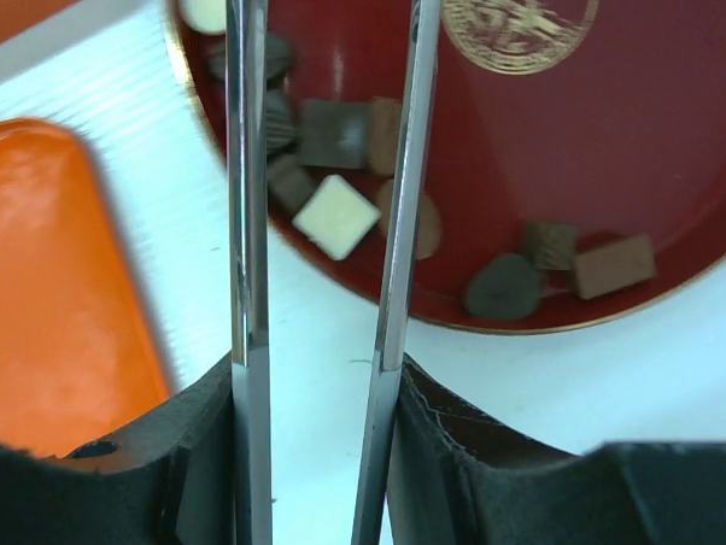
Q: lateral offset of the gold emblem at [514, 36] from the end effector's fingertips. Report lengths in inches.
right 3.4 inches
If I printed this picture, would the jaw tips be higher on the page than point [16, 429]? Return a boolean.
true
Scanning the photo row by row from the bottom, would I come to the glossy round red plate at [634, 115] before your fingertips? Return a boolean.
false
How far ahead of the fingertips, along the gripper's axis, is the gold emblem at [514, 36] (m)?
approximately 0.152 meters
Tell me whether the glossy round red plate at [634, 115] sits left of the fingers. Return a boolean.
false
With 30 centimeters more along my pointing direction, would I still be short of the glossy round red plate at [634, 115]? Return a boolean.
false
